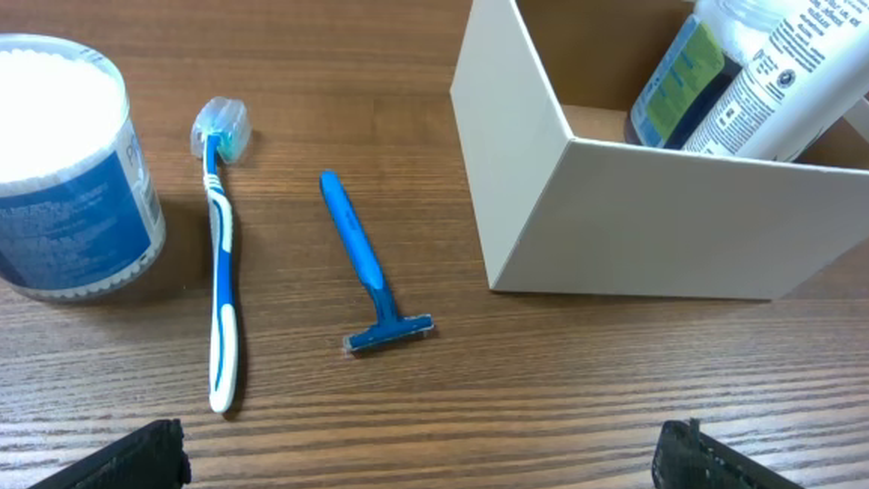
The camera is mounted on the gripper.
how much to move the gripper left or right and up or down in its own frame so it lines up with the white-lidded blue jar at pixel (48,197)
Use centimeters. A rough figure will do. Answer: left 13, up 2
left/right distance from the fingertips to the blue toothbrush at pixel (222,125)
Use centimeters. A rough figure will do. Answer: left 11
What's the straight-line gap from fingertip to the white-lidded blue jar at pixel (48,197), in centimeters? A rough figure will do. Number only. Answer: 17
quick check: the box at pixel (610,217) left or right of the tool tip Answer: right
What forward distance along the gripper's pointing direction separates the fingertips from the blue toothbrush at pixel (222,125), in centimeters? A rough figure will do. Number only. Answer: 21
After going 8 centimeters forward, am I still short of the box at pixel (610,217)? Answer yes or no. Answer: Yes
